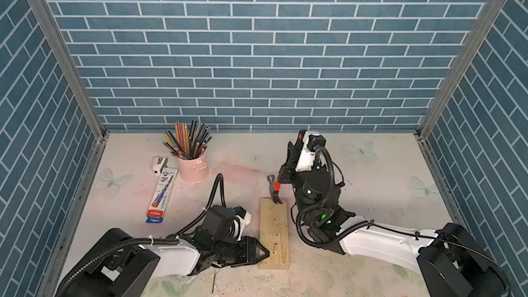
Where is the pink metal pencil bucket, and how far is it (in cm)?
(192, 171), 103.2 cm
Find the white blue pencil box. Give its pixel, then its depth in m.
(156, 209), 1.009 m
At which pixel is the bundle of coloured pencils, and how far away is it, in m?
(184, 141), 1.044 m
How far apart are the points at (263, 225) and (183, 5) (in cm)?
64.0
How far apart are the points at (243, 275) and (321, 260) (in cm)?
21.4
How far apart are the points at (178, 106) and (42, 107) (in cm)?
41.1
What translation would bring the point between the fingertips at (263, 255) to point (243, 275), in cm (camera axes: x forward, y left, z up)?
-0.1, 5.3, -5.4
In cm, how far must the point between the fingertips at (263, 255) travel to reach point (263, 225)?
8.5
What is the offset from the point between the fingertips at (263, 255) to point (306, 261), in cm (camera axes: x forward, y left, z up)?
2.6, -11.7, -2.3
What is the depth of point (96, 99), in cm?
116.7
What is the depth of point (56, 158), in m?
0.99
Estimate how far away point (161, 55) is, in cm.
103.2
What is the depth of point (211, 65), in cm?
106.1
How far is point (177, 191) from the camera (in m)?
1.07
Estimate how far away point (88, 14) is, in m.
0.93
